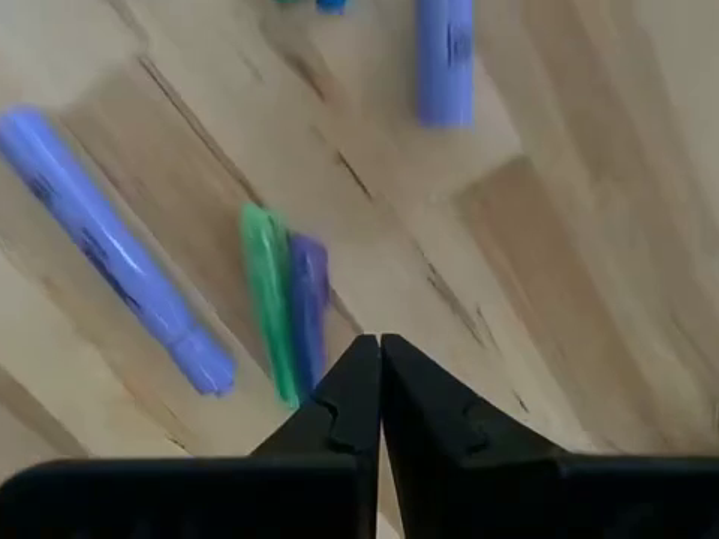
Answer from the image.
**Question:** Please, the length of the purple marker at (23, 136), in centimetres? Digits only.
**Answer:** 11.9

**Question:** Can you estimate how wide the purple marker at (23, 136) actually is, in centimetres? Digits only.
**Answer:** 1.6

